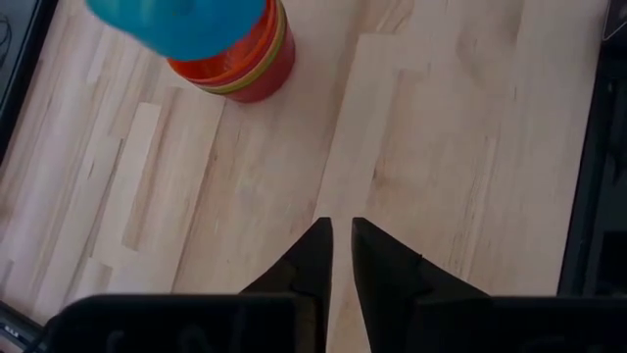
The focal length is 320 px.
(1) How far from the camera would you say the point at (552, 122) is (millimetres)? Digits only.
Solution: 252
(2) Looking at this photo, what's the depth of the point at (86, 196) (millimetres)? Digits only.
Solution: 410
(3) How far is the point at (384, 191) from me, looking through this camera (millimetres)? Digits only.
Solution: 286
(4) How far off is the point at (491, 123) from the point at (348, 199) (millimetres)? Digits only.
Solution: 139
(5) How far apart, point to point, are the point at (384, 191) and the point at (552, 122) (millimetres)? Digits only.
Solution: 144
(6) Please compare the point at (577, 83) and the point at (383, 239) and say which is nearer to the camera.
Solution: point at (383, 239)
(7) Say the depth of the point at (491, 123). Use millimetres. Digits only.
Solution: 266
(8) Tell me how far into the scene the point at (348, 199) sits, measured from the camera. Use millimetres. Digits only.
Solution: 296
